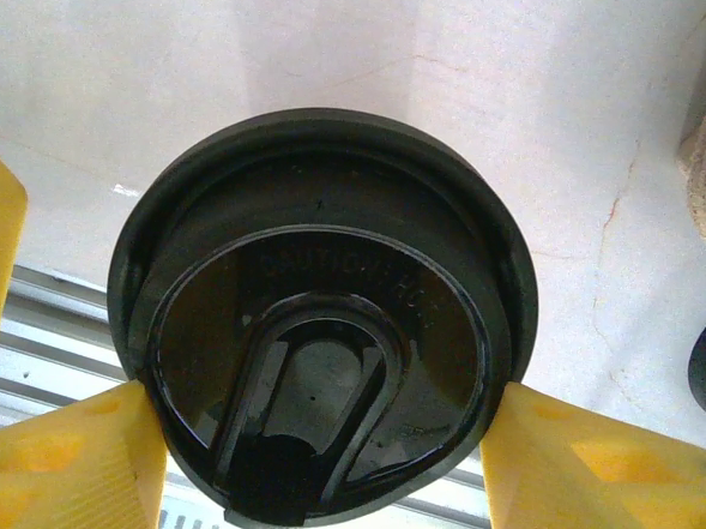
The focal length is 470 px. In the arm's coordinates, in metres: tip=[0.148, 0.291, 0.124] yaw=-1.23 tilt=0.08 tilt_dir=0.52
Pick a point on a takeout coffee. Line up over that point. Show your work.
Takeout coffee: at (323, 313)
Spot straight below the gripper: (326, 409)
Offset right in the image: about -0.001 m
Offset up in the image: about 0.027 m
Image right, in the arm's axes = (cos(yaw), sin(yaw)) = (cos(-1.23), sin(-1.23)) = (0.334, -0.942)
Image up, in the arm's axes = (-sin(yaw), cos(yaw)) = (0.942, 0.334)
Move = offset right * image right + offset up * image up = -0.001 * (0.334, -0.942) + 0.027 * (0.942, 0.334) = (0.025, 0.010) m
Goal = tip + move = (0.148, 0.291) + (0.025, 0.010) = (0.173, 0.301) m
Length of the move = sqrt(0.025^2 + 0.010^2) = 0.027 m
Lined up before moving (within 0.02 m)? 0.027 >= 0.02, so no
